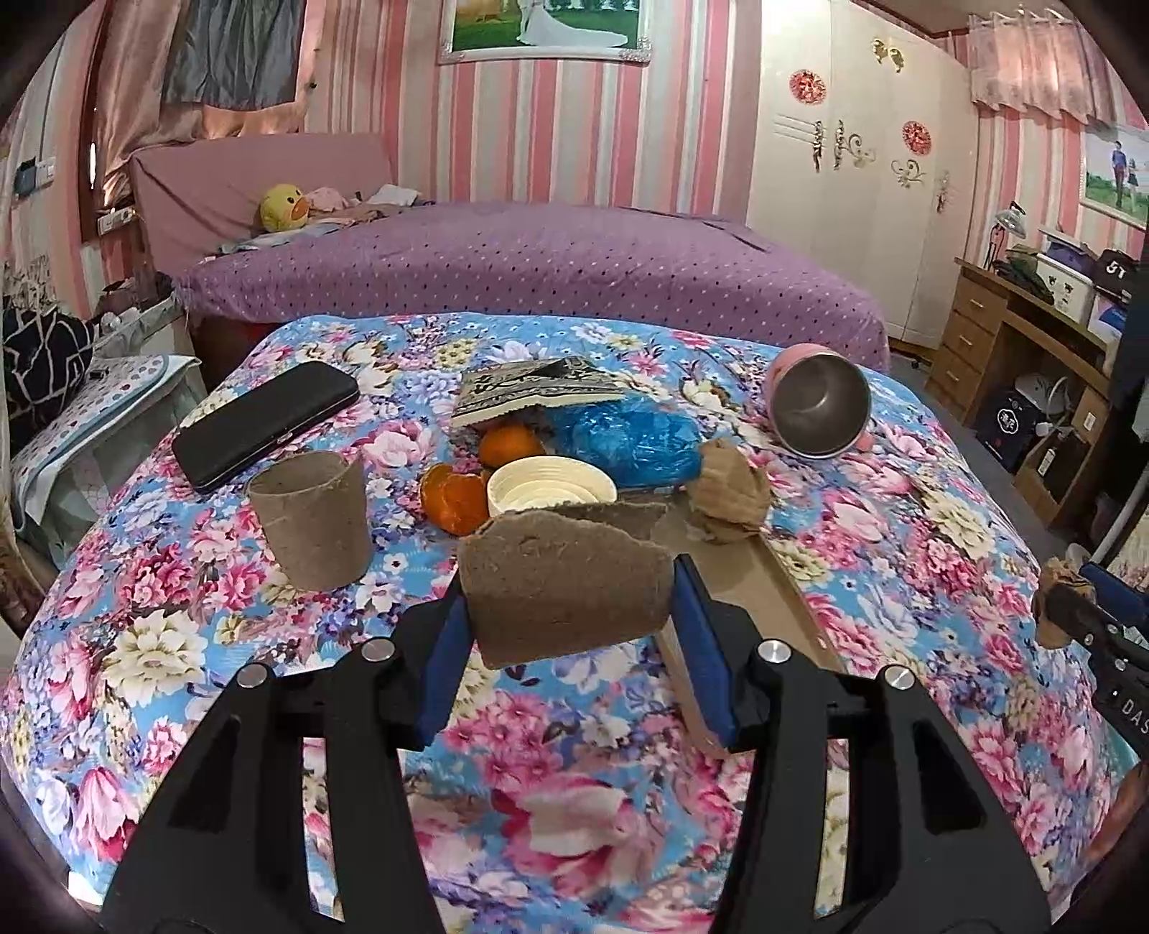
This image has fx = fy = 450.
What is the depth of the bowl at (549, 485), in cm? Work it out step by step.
Real size: about 6.0 cm
Opposite edges: (486, 490), (607, 474)
Size in the image = sqrt((607 - 486)^2 + (490 - 474)^2) = 122 px
Depth = focal length * real size / size in the image = 450 * 6.0 / 122 = 22.1 cm
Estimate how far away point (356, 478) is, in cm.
17.9
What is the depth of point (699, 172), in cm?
229.2
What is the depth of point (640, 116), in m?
2.116
